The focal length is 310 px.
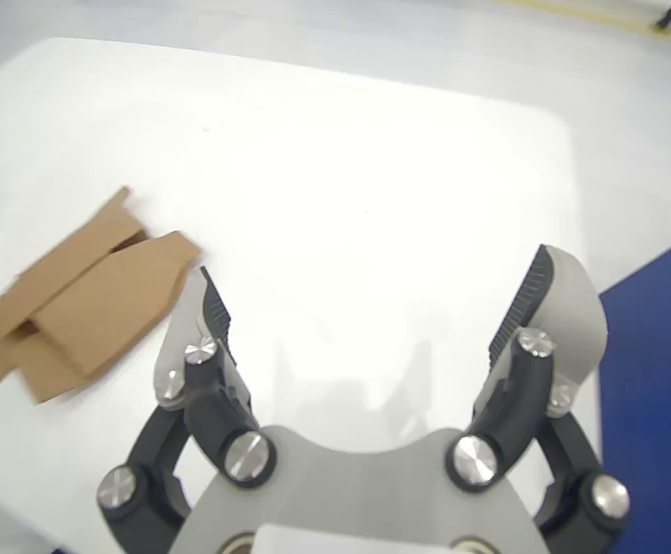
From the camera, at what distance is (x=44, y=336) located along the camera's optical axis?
28.9cm

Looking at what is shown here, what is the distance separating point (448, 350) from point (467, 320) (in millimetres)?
32

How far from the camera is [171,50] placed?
500mm

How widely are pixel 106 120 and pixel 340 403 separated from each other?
1.627ft

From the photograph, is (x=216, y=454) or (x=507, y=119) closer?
(x=216, y=454)

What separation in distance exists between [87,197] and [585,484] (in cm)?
47.9

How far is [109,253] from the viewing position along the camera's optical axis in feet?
1.05

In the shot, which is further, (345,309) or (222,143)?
(222,143)

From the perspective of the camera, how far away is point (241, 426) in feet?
0.23

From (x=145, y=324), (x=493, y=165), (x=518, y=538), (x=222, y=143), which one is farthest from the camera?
(x=222, y=143)

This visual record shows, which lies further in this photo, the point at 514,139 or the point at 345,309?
the point at 514,139

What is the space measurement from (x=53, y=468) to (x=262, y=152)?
35.3 cm

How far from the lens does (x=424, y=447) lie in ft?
0.20

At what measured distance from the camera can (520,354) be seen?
3.05 inches

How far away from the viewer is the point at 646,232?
38.9 cm

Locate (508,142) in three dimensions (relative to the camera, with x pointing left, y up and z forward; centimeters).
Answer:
(-21.4, 16.3, 34.9)

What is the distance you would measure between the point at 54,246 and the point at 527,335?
1.429 ft

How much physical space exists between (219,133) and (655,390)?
492 millimetres

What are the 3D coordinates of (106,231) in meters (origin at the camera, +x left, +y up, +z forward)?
(0.239, 0.047, 0.328)

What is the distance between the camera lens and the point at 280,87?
42.9 cm

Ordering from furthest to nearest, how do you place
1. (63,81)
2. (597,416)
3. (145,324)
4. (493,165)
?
1. (63,81)
2. (493,165)
3. (145,324)
4. (597,416)

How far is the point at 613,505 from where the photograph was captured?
0.211 feet

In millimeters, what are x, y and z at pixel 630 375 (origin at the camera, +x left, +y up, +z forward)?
(-215, -73, 210)
